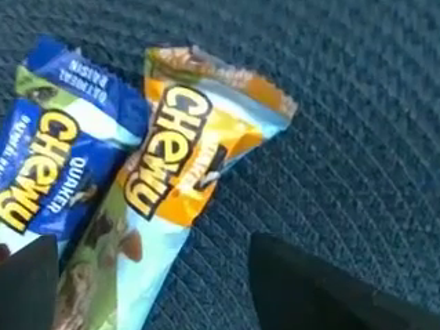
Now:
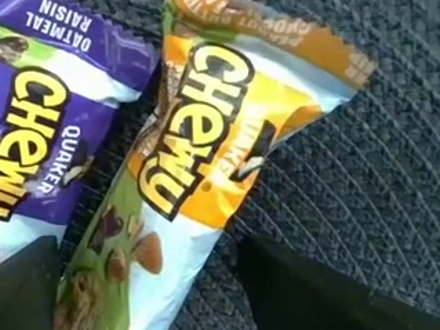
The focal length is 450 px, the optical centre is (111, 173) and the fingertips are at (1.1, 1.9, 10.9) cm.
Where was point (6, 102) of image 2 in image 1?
[32, 135]
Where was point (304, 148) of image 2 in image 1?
[266, 166]
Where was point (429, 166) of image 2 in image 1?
[365, 179]
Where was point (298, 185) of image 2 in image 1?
[262, 196]
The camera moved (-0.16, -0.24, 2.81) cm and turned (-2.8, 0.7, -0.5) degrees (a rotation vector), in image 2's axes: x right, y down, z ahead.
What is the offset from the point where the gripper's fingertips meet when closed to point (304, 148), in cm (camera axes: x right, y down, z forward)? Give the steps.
Match in image 1: (266, 166)
Lens distortion: small
Corrected for the turn = (266, 166) rotated by (2.8, -0.7, 0.5) degrees = (260, 145)
Shift in x = 260 − 304 = -44 px
Pixels from centre = 260 − 111 = 149 px
Depth = (focal length × move right − pixels from centre × move ahead) ÷ shift = (450 × (-0.16) − 149 × 2.81) ÷ (-44) = (-72 − 418.69) ÷ (-44) = -490.69 ÷ (-44) = 11.2 cm
Right of the camera = (x − centre x) × depth ÷ focal length = (304 − 111) × 11.2 ÷ 450 = 4.8 cm
Down from the camera = (y − centre y) × depth ÷ focal length = (148 − 173) × 11.2 ÷ 450 = -0.6 cm
Offset = (right, down, depth) − fingertips = (4.8, -0.6, 11.2) − (1.1, 1.9, 10.9) = (3.7, -2.5, 0.3) cm
Between the fingers? no
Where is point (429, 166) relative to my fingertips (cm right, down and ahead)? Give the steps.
Match in image 1: (365, 179)
Lens distortion: small
Corrected for the turn = (365, 179) rotated by (2.8, -0.7, 0.5) degrees = (358, 159)
Shift in x = 358 − 429 = -71 px
Pixels from centre = 358 − 111 = 247 px
Depth = (focal length × move right − pixels from centre × move ahead) ÷ shift = (450 × (-0.16) − 247 × 2.81) ÷ (-71) = (-72 − 694.07) ÷ (-71) = -766.07 ÷ (-71) = 10.8 cm
Right of the camera = (x − centre x) × depth ÷ focal length = (429 − 111) × 10.8 ÷ 450 = 7.6 cm
Down from the camera = (y − centre y) × depth ÷ focal length = (166 − 173) × 10.8 ÷ 450 = -0.2 cm
Offset = (right, down, depth) − fingertips = (7.6, -0.2, 10.8) − (1.1, 1.9, 10.9) = (6.5, -2.1, -0.1) cm
Between the fingers? no
